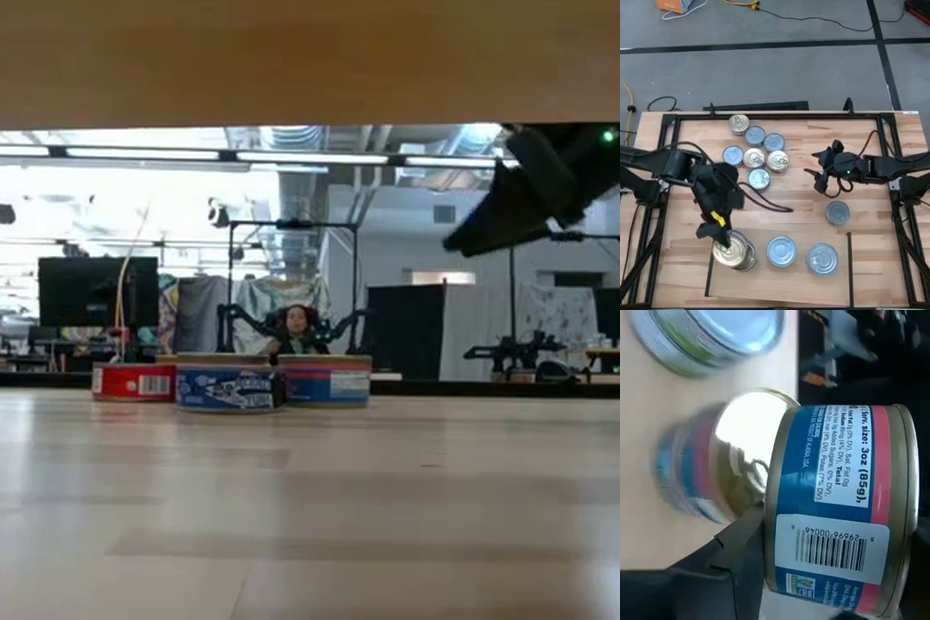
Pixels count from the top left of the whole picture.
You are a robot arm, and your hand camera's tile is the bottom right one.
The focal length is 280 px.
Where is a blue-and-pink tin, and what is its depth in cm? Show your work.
Location: (839, 510)
Opposite edges: (767, 507), (917, 513)
Span in the image = sqrt((917 - 767)^2 + (513 - 507)^2) = 150 px
Physical span: about 4.4 cm
Distance = focal length * physical span / span in the image = 280 * 4.4 / 150 = 8.2 cm
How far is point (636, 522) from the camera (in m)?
0.185
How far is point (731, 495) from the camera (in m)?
0.143
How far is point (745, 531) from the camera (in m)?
0.078
